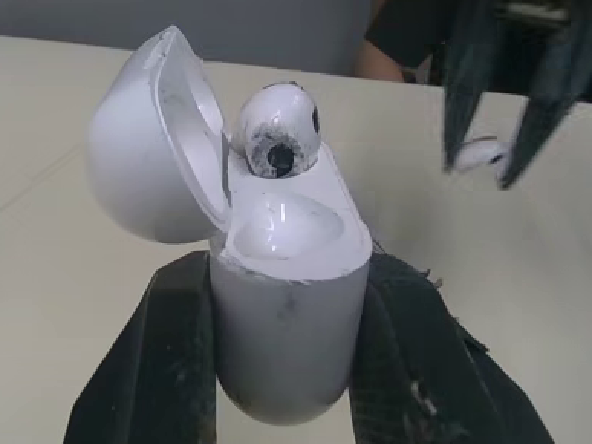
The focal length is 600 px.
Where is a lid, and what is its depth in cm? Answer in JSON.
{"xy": [158, 143], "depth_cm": 7.0}
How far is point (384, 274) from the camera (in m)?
0.08
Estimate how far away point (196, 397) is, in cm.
6.2
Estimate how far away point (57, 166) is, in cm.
41.9
